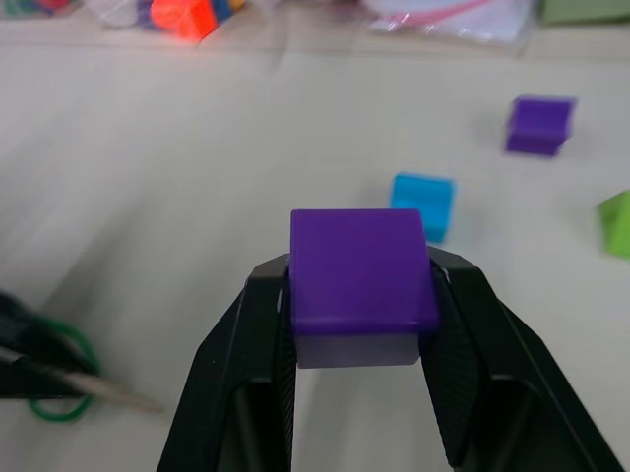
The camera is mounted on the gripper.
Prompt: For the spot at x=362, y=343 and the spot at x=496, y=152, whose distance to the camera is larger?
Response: The spot at x=496, y=152.

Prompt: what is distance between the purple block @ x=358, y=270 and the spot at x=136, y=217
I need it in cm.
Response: Approx. 20.5 cm.

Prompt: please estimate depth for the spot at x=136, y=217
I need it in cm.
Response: Approx. 24.3 cm.

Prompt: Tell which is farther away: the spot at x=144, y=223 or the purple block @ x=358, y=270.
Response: The spot at x=144, y=223.

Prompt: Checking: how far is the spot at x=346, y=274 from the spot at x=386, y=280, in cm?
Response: Approx. 0.8 cm.

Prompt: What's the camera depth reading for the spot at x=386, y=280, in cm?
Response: Approx. 7.7 cm.

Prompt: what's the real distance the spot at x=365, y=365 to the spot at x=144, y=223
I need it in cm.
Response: Approx. 19.4 cm.

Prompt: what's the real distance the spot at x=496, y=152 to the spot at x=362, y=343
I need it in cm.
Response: Approx. 20.7 cm.

